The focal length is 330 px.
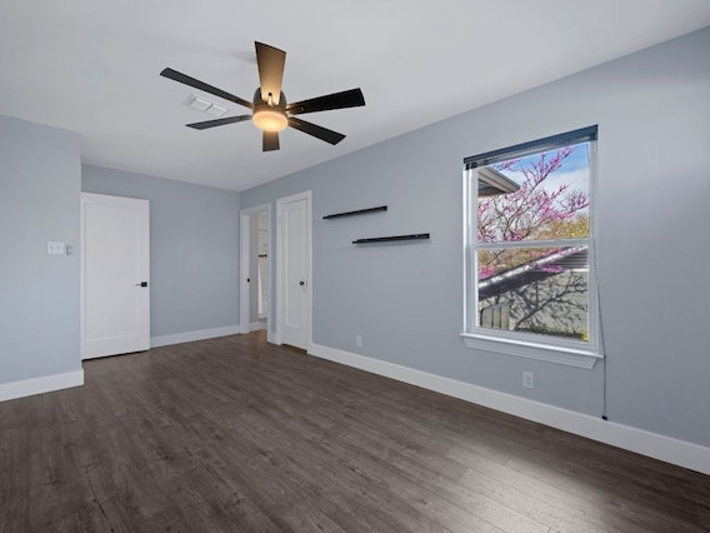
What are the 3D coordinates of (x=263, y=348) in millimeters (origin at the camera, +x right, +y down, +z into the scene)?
(-1392, 1233, 4898)

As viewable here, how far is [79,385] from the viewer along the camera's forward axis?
3.34 m

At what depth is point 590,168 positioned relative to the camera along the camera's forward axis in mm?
2461

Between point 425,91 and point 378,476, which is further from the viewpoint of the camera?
point 425,91

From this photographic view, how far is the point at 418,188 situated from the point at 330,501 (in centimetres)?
275

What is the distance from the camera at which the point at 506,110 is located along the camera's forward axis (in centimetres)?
278

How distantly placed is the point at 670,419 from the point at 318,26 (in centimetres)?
324

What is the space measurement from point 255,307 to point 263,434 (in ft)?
13.5

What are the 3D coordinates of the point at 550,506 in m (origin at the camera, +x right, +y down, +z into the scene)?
(1.01, 1.24, 1.72)

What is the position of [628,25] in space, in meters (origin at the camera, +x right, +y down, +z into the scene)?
(1.61, -1.42, 1.97)

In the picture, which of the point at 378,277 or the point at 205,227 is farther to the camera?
the point at 205,227

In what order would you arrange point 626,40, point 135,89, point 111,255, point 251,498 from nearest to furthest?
point 251,498, point 626,40, point 135,89, point 111,255

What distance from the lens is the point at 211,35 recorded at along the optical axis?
1960 millimetres

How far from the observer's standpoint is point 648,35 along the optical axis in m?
2.06

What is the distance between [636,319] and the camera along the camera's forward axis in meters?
2.22

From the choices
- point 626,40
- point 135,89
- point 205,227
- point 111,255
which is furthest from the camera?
point 205,227

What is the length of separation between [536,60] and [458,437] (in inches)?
106

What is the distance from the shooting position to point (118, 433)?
2.40 metres

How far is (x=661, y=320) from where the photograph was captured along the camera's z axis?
7.02 feet

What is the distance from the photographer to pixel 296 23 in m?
1.88

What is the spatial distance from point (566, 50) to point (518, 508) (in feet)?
9.06

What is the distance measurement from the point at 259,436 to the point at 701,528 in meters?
2.49

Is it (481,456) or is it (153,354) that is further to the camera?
(153,354)
